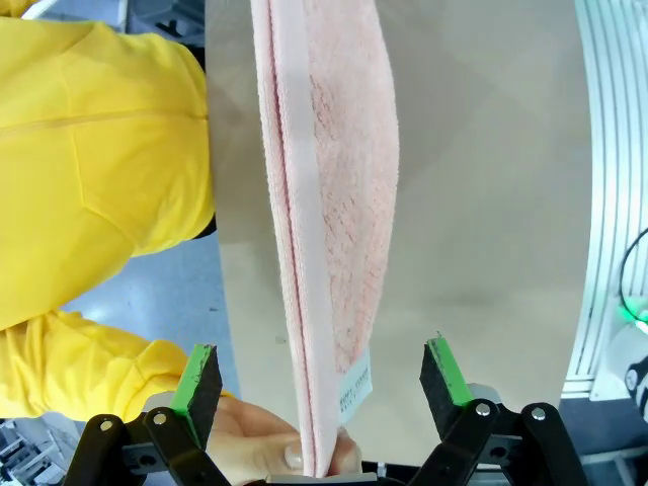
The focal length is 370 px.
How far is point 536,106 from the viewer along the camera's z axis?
0.422 m

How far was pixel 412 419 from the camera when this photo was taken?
589 mm

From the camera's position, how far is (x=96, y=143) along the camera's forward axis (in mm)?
404

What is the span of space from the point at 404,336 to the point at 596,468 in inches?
76.93

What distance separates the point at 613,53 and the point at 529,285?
1.576ft

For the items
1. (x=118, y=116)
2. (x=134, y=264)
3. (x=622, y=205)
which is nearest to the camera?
(x=118, y=116)

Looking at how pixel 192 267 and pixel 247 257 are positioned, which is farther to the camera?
pixel 192 267

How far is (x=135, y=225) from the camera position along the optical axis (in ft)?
1.607

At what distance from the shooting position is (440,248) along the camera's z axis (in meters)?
0.511

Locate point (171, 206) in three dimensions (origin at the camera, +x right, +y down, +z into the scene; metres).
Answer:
(-0.244, -0.069, 0.557)

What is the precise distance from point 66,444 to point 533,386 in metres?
4.021

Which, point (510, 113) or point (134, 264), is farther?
point (134, 264)

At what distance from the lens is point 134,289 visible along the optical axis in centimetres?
191.3

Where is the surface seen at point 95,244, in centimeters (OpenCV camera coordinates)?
(-30.8, -0.6, 43.3)

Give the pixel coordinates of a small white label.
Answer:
(354,389)

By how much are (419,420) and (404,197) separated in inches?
15.21

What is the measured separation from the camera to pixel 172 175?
0.541 m

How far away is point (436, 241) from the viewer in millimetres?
510
